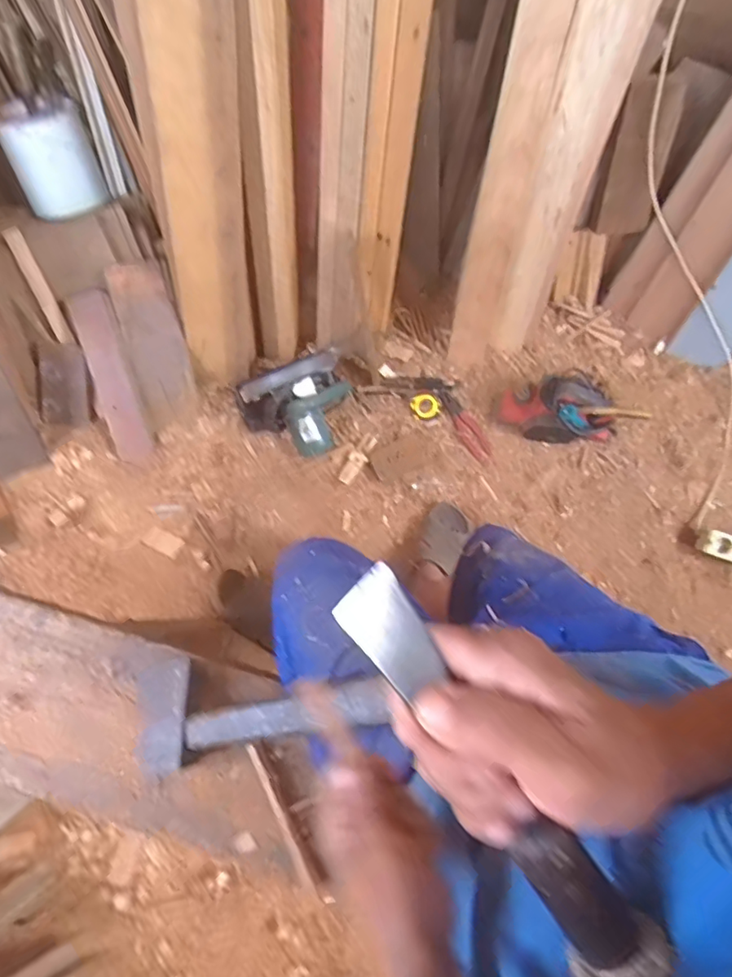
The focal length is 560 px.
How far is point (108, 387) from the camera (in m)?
1.246
